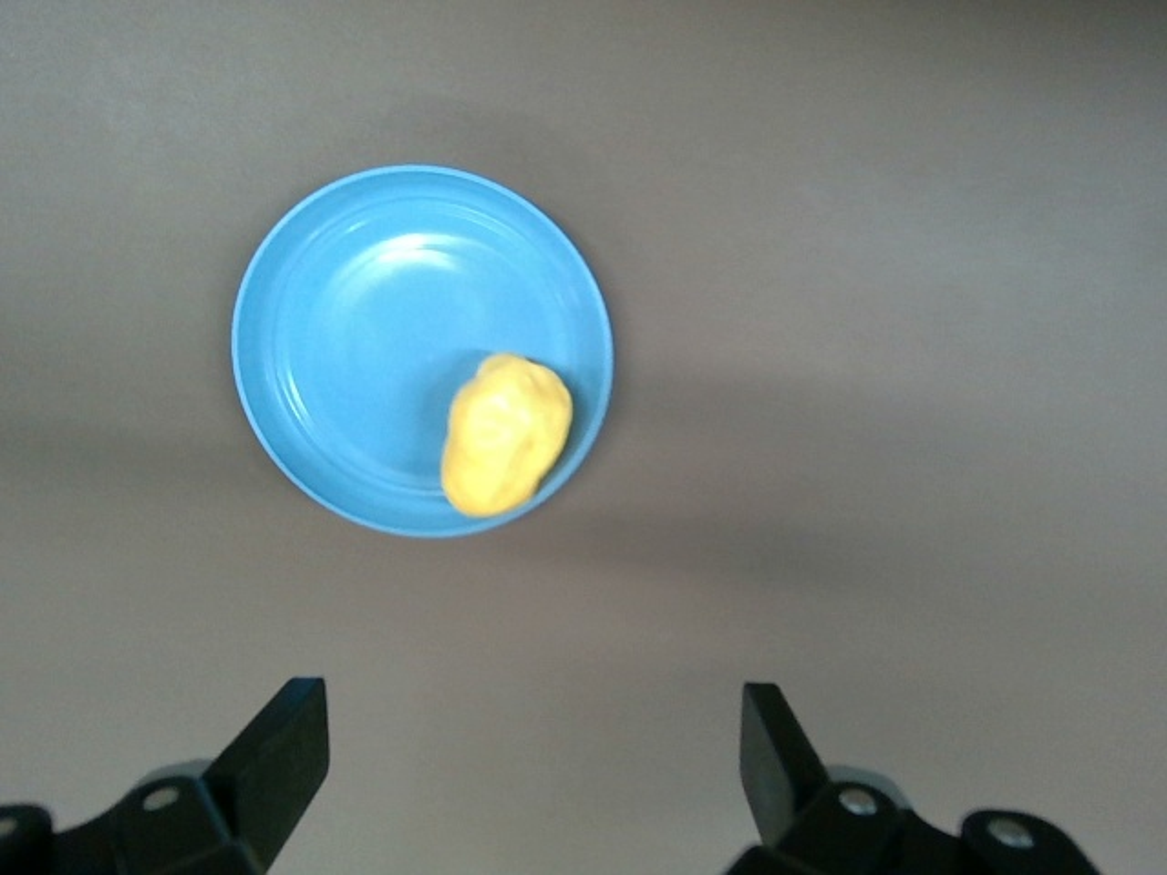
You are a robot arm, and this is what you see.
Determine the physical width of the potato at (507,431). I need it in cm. roughly 6.0 centimeters
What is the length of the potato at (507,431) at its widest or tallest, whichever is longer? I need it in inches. roughly 3.4 inches
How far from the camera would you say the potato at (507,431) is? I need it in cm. roughly 35.5 centimeters
